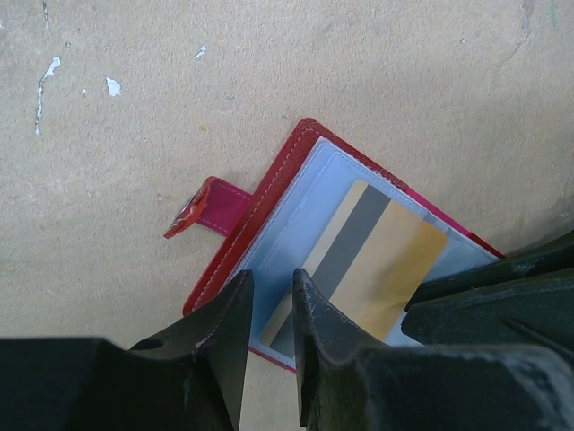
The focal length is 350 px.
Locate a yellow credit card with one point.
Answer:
(395, 269)

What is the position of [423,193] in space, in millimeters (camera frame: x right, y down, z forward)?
(64, -12, 167)

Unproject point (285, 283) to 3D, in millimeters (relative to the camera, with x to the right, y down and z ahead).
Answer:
(-3, 28, 153)

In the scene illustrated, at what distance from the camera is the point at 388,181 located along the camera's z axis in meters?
0.154

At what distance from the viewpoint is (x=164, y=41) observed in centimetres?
13.6

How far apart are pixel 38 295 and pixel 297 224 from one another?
0.112 metres

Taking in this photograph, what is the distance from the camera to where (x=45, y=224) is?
0.139 metres

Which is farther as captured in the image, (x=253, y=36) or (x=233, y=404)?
(x=253, y=36)

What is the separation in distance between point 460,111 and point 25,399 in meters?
0.181

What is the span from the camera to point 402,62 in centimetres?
15.4

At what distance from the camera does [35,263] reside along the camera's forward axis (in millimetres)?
141

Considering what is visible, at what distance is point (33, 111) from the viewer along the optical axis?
13.2 centimetres

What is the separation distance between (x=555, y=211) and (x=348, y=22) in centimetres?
14.5

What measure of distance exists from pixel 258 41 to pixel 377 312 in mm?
129

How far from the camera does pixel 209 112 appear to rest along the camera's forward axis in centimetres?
14.3

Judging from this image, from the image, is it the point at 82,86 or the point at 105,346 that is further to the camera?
the point at 82,86

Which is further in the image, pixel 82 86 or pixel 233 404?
pixel 82 86

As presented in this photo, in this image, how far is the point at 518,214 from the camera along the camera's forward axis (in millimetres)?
179
